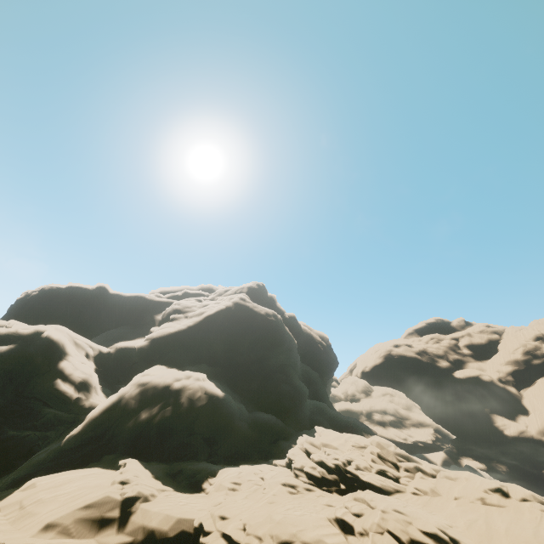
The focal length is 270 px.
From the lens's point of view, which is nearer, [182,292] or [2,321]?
[2,321]

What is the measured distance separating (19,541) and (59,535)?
139 centimetres

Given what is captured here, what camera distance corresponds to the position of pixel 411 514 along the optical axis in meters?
11.6

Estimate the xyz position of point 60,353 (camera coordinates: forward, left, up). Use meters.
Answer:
(23.72, 18.42, -7.08)

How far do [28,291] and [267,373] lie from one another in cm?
4645

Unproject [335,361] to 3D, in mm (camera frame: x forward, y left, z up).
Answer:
(66500, -15482, -21924)

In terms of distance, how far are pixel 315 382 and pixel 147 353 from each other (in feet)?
111

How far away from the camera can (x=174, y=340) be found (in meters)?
35.6

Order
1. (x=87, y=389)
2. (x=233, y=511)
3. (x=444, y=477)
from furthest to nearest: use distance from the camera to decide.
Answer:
(x=87, y=389), (x=444, y=477), (x=233, y=511)

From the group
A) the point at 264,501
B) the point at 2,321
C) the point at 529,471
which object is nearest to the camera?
the point at 264,501

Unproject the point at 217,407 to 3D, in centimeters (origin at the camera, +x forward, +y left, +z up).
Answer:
(2505, 505, -1248)

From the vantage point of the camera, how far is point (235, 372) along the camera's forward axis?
3619cm

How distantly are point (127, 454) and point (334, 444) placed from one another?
15.3 m

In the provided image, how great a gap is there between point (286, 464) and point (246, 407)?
468 inches

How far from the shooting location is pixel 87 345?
100 ft

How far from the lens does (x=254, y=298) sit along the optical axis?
2216 inches

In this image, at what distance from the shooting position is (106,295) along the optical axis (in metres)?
48.2

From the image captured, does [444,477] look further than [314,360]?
No

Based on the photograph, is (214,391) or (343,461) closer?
(343,461)

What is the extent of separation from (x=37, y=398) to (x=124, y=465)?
1065 cm

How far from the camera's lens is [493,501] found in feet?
42.3

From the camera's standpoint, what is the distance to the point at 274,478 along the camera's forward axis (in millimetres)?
16797

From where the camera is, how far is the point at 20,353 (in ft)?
74.6
